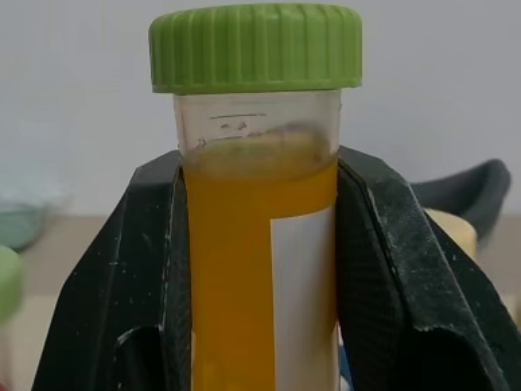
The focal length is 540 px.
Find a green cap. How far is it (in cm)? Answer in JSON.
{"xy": [282, 46], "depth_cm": 7.0}
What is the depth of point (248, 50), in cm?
7.0
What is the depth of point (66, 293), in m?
0.06
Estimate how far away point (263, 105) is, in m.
0.07
